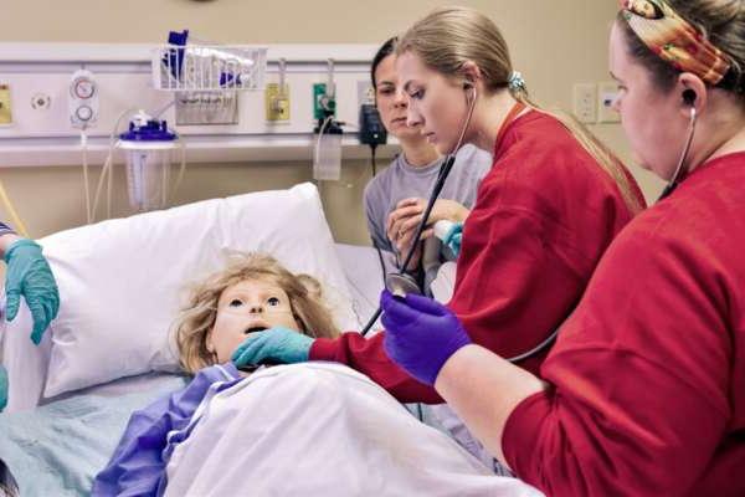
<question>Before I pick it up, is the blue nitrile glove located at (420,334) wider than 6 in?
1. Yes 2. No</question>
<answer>2. No</answer>
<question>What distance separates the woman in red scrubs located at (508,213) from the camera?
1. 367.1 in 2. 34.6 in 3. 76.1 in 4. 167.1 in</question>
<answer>3. 76.1 in</answer>
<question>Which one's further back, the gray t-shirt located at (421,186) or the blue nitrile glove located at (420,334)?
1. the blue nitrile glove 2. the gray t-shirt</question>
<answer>2. the gray t-shirt</answer>
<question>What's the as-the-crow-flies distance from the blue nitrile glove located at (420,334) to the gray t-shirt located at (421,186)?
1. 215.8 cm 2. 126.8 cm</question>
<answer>2. 126.8 cm</answer>
